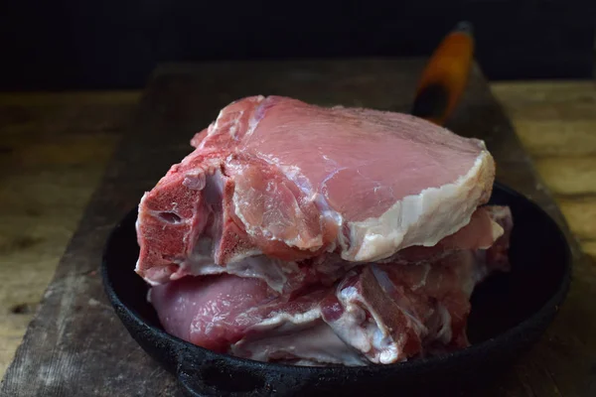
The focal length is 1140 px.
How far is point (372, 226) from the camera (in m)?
0.59
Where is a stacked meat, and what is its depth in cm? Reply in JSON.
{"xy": [321, 236], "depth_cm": 59.1}
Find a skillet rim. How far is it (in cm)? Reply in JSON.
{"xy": [348, 371], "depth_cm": 58.3}
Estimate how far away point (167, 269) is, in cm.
63.1
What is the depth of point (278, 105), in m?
0.68
